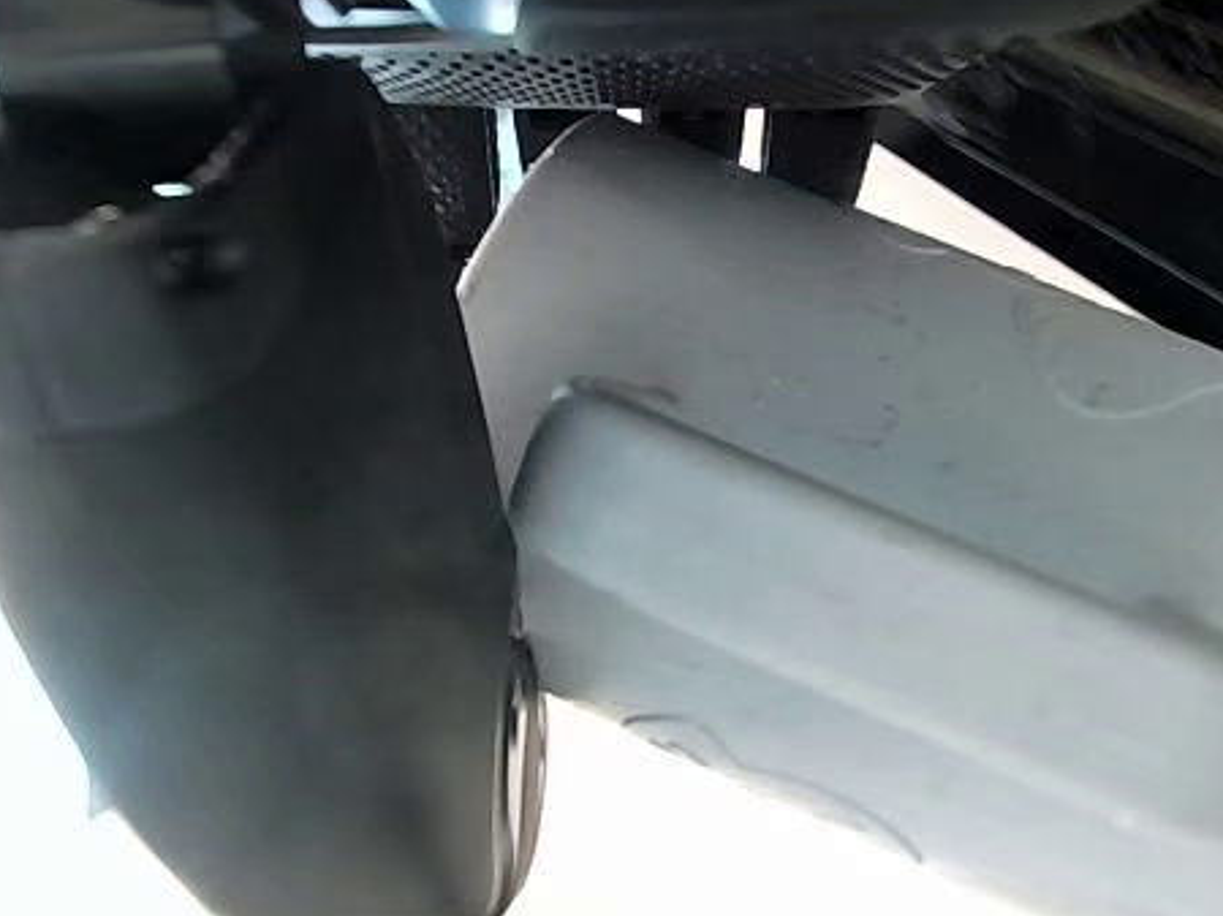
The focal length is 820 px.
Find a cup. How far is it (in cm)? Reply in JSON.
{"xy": [966, 580], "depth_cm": 7.5}
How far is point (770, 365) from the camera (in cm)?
8.4
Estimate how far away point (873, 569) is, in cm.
7.5
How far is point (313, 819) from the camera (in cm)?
6.5
